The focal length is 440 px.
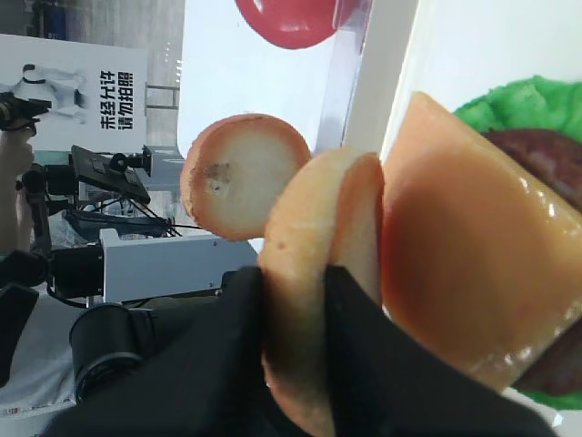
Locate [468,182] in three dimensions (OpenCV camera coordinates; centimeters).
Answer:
(5.9, -0.7, 15.0)

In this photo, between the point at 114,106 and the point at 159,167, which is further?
the point at 114,106

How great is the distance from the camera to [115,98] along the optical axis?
2.98 metres

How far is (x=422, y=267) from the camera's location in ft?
0.55

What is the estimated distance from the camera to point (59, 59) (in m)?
2.79

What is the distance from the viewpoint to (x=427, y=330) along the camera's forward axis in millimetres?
168

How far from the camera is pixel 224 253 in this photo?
105.4cm

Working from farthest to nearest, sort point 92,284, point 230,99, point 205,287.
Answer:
1. point 205,287
2. point 92,284
3. point 230,99

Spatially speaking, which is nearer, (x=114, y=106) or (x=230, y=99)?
(x=230, y=99)

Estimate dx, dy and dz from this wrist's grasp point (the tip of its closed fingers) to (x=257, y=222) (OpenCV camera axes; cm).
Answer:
(-2.6, -1.2, 20.4)

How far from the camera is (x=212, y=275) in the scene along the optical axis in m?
1.06

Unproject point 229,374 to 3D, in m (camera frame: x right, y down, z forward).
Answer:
(-0.010, 0.027, 0.069)

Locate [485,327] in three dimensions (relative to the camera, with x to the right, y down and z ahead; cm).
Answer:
(6.3, 4.1, 14.8)

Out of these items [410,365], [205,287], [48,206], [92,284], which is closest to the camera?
[410,365]

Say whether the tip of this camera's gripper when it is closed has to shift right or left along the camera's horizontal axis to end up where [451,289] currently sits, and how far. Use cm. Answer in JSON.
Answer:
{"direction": "right", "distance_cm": 5.6}

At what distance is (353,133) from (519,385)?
0.16 meters

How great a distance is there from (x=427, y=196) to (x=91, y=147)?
322.7 centimetres

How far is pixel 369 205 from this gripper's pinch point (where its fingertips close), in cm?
4.3

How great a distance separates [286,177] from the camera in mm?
326

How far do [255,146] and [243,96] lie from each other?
0.597 ft

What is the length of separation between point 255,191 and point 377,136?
9.7 cm

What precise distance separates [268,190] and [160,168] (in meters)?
1.02

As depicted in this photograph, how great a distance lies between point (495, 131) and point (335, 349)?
4.10 inches

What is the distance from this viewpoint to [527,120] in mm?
164

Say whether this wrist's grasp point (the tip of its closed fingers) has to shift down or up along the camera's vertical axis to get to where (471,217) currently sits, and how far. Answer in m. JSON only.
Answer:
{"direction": "up", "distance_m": 0.021}

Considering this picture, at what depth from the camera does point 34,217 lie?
1.51m

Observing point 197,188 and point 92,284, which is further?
point 92,284
